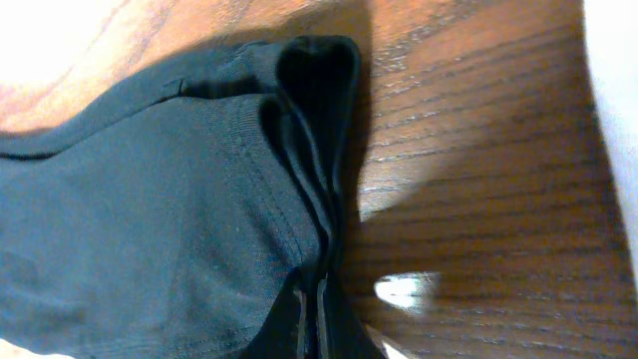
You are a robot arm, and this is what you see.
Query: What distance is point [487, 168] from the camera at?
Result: 6.6 centimeters
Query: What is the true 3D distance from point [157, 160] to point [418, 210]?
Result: 10.8 centimeters
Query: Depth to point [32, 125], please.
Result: 22.5 centimeters
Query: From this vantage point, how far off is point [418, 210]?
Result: 7.6 centimeters
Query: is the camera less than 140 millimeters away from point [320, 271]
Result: Yes
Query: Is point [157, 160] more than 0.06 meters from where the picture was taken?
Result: Yes
